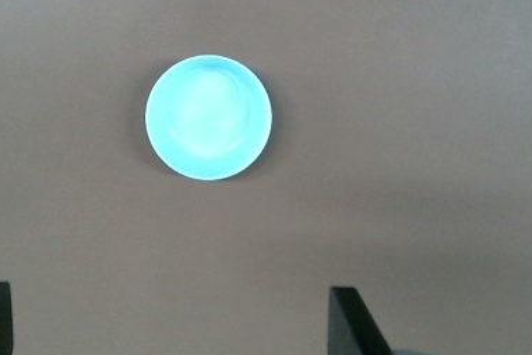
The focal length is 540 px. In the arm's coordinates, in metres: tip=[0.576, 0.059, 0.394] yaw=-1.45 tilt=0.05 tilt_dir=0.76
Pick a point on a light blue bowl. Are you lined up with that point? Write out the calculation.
Light blue bowl: pixel (208, 112)
Going straight down, the gripper lands at: (208, 131)
Gap right in the image ≈ 0.001 m
Gap up in the image ≈ 0.019 m
Image right, in the arm's axes = (cos(yaw), sin(yaw)) = (cos(-1.45), sin(-1.45)) = (0.121, -0.993)
Image up, in the arm's axes = (-sin(yaw), cos(yaw)) = (0.993, 0.121)
Move = gap right × image right + gap up × image up = 0.001 × (0.121, -0.993) + 0.019 × (0.993, 0.121) = (0.019, 0.001) m
Goal = tip + move = (0.576, 0.059) + (0.019, 0.001) = (0.595, 0.060) m
Distance to move = √(0.019² + 0.001²) = 0.019 m
Lined up (within 0.02 m)? 0.019 < 0.02, so yes
